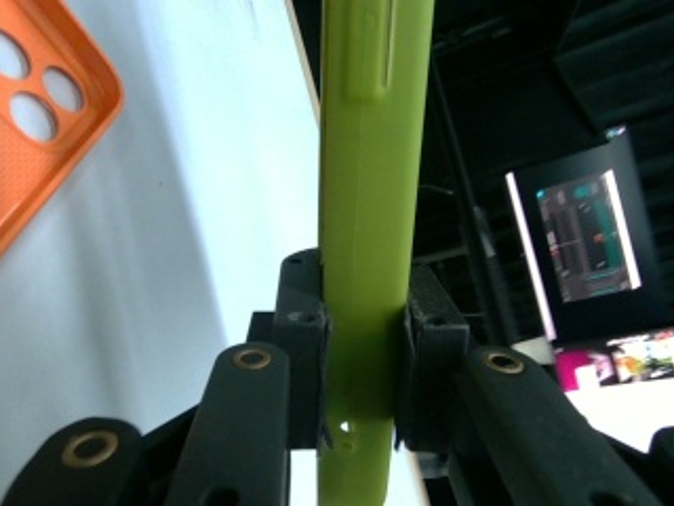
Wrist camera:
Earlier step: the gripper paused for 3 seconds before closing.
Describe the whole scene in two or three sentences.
A dark two-jaw gripper is holding a long, narrow item upright in the middle of the view. To the left is a pale surface with part of a case that has round holes in it. The background on the right is dark, with a lit display and bright areas.
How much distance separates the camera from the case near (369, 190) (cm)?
7.5 cm
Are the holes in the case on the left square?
No, they are round.
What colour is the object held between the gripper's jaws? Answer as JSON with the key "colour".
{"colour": "green"}
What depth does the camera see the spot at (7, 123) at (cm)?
13.2 cm
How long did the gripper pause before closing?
3 seconds
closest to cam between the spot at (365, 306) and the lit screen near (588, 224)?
the spot at (365, 306)
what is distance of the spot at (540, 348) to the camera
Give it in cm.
136.6 cm
